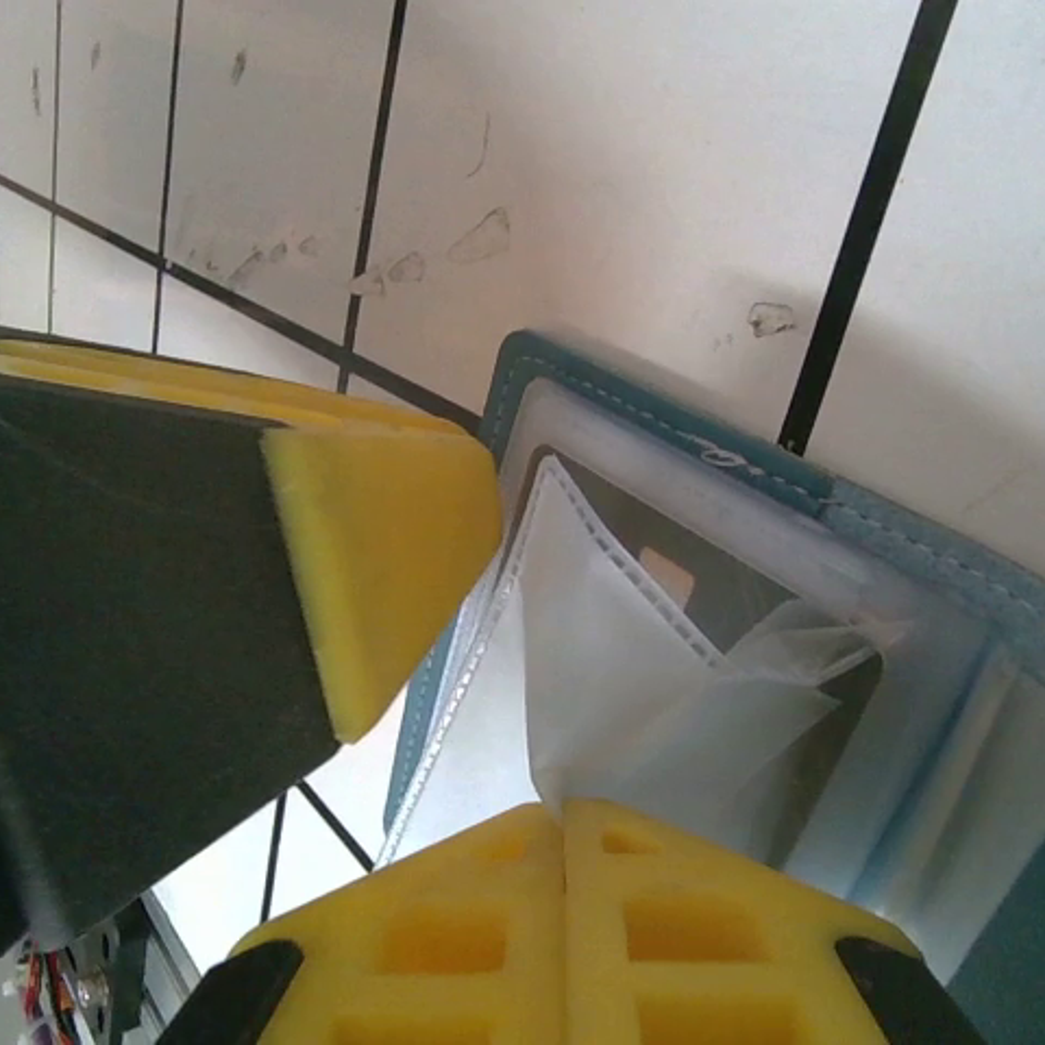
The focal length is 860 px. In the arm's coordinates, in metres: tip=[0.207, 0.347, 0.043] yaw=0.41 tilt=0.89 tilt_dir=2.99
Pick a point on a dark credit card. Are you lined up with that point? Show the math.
Dark credit card: pixel (708, 593)
Spot straight below the gripper: (662, 808)
Gap right in the picture ≈ -0.001 m
Gap up in the picture ≈ 0.025 m
Picture right, in the arm's axes = (cos(yaw), sin(yaw)) = (cos(0.41), sin(0.41)) = (0.917, 0.399)
Picture up, in the arm's axes = (-sin(yaw), cos(yaw)) = (-0.399, 0.917)
Move = gap right × picture right + gap up × picture up = -0.001 × (0.917, 0.399) + 0.025 × (-0.399, 0.917) = (-0.011, 0.023) m
Target = tip + move = (0.207, 0.347) + (-0.011, 0.023) = (0.196, 0.370) m
Distance to move = √((-0.011)² + 0.023²) = 0.025 m
Lined up (within 0.02 m)? 0.025 ≥ 0.02, so no
